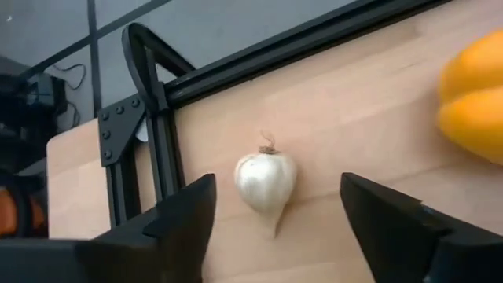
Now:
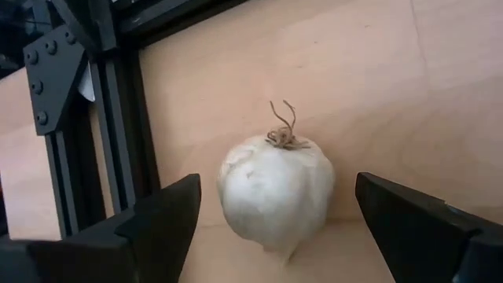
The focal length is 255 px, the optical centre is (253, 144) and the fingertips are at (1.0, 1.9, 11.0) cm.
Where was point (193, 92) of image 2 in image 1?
[211, 134]
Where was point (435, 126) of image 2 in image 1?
[346, 142]
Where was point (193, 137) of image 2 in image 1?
[212, 161]
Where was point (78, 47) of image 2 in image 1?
[140, 109]
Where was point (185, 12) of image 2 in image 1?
[208, 89]
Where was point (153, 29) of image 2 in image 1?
[188, 98]
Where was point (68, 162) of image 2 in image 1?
[123, 184]
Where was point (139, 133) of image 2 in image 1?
[176, 161]
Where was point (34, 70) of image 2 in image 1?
[105, 124]
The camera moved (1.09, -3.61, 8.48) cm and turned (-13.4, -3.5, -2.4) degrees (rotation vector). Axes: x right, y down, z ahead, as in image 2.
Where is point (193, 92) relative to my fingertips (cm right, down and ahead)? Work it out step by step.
Same point in image 1: (211, 134)
Lens distortion: small
Corrected for the turn = (211, 134) rotated by (13.4, 3.5, 2.4) degrees = (227, 71)
Parallax in x = 227 - 193 = 34 px
Pixels from centre = 227 - 253 = -26 px
Depth = (focal length * move right - pixels from centre * move ahead) / parallax = (255 * 1.09 - (-26) * 8.48) / 34 = (277.95 - (-220.48)) / 34 = 498.43 / 34 = 14.7 cm
Right of the camera = (x - centre x) * depth / focal length = (193 - 253) * 14.7 / 255 = -3.5 cm
Down from the camera = (y - centre y) * depth / focal length = (92 - 144) * 14.7 / 255 = -3.0 cm
From the fingertips = (right, down, depth) - fingertips = (-3.5, -3.0, 14.7) - (1.0, 1.9, 11.0) = (-4.5, -4.9, 3.7) cm
Would the fingertips close on that exact spot? no
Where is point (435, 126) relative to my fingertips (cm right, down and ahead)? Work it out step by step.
Same point in image 1: (346, 142)
Lens distortion: small
Corrected for the turn = (346, 142) rotated by (13.4, 3.5, 2.4) degrees = (368, 85)
Parallax in x = 368 - 435 = -67 px
Pixels from centre = 368 - 253 = 115 px
Depth = (focal length * move right - pixels from centre * move ahead) / parallax = (255 * 1.09 - 115 * 8.48) / (-67) = (277.95 - 975.2) / (-67) = -697.25 / (-67) = 10.4 cm
Right of the camera = (x - centre x) * depth / focal length = (435 - 253) * 10.4 / 255 = 7.4 cm
Down from the camera = (y - centre y) * depth / focal length = (126 - 144) * 10.4 / 255 = -0.7 cm
From the fingertips = (right, down, depth) - fingertips = (7.4, -0.7, 10.4) - (1.0, 1.9, 11.0) = (6.4, -2.6, -0.6) cm
Would the fingertips close on that exact spot? no
